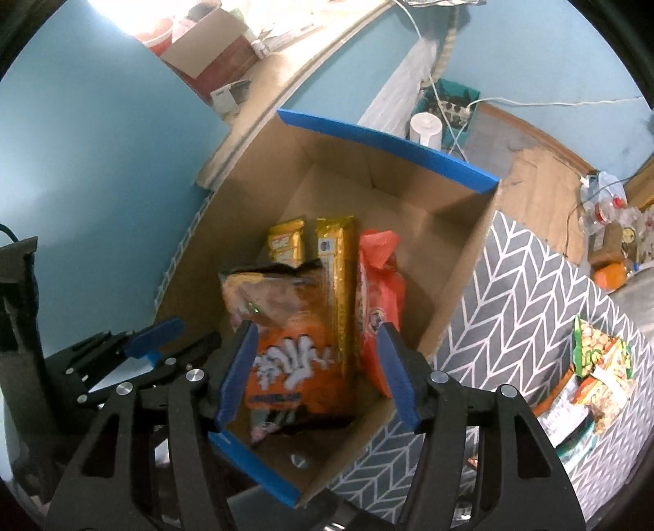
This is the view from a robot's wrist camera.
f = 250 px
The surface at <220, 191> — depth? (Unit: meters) 0.23 meters
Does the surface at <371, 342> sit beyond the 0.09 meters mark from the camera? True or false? true
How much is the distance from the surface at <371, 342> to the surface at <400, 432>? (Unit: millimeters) 134 millimeters
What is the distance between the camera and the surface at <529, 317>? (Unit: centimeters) 19 centimeters
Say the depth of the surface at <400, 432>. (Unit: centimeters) 22 centimeters
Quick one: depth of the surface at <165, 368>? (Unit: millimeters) 112 millimeters
